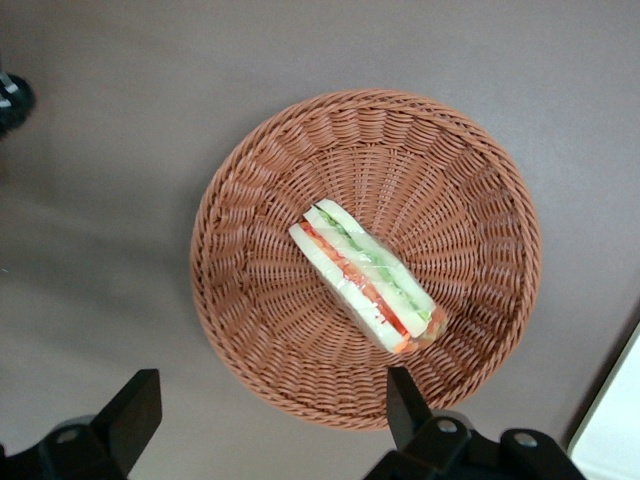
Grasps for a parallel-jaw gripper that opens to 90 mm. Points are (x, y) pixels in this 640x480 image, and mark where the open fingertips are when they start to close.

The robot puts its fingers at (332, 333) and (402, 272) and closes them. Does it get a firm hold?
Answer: No

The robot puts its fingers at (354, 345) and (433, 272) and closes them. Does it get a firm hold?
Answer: Yes

